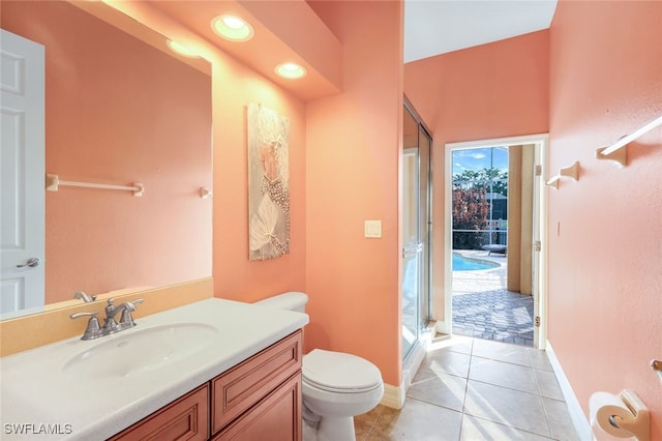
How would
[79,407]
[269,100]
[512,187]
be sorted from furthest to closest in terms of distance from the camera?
[512,187], [269,100], [79,407]

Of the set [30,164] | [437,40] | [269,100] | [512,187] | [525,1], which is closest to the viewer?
[30,164]

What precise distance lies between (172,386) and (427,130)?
3101 mm

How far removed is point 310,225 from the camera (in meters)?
2.19

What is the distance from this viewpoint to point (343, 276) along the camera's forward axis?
6.82 feet

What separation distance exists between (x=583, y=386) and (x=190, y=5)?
2819mm

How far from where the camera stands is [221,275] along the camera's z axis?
154 cm

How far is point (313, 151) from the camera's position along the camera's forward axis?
2166 mm

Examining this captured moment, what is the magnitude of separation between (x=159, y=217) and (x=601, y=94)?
7.29ft

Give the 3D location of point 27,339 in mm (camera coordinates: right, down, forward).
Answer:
(-936, 365, 885)

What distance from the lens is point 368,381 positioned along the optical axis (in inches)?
57.3

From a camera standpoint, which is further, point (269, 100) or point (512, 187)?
point (512, 187)

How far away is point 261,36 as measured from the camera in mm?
1440

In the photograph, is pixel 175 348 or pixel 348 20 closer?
pixel 175 348

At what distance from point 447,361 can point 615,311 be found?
1.61m

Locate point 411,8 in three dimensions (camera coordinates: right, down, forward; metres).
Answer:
(0.70, -1.85, 2.51)

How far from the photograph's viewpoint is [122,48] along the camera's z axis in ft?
3.74

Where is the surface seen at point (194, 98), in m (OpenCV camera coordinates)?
(-0.67, -0.60, 1.41)

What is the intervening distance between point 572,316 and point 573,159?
104cm

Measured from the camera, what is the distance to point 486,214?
6.85 metres

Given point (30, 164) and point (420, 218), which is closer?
point (30, 164)

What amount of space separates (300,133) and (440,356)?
2354 millimetres

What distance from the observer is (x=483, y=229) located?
7004 mm
